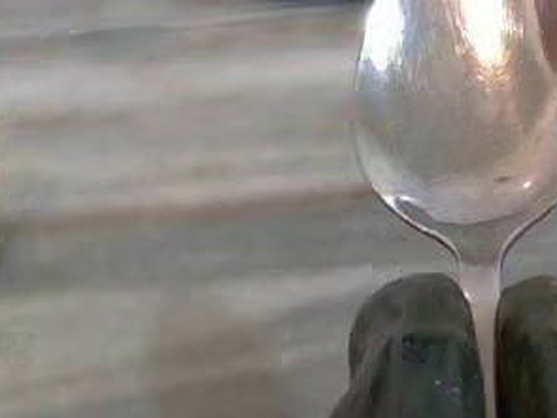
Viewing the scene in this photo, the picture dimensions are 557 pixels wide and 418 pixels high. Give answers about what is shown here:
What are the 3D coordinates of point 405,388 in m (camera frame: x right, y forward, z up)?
(0.012, 0.069, -0.017)

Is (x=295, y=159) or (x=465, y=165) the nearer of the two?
(x=465, y=165)

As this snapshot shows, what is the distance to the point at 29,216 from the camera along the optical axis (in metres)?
0.249

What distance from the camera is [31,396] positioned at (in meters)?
0.184

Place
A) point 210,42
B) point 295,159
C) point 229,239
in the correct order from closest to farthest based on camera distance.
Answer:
point 229,239, point 295,159, point 210,42

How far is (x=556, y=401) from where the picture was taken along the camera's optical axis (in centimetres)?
6.5

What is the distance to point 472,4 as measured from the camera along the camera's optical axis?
0.401ft

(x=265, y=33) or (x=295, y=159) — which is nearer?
(x=295, y=159)

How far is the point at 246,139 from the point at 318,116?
3.3 cm

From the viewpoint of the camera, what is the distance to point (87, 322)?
8.06 inches

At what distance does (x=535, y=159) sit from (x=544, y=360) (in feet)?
0.170

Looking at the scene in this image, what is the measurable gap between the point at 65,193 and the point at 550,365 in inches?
8.40

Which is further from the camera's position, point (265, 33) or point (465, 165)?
point (265, 33)

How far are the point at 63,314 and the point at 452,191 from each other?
12.5cm

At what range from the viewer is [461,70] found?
0.120m

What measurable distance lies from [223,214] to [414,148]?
0.130 metres

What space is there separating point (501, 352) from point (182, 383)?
114 millimetres

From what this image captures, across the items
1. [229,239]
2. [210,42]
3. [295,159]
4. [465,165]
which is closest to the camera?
[465,165]

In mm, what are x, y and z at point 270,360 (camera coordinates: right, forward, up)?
(-2, 189, -37)

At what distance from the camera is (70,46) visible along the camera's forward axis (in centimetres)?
37.3

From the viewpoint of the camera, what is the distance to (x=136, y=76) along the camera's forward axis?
34.2 cm

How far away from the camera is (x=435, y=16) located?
0.125 m

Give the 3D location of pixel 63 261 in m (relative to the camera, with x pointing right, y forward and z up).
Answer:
(-0.060, 0.228, -0.015)
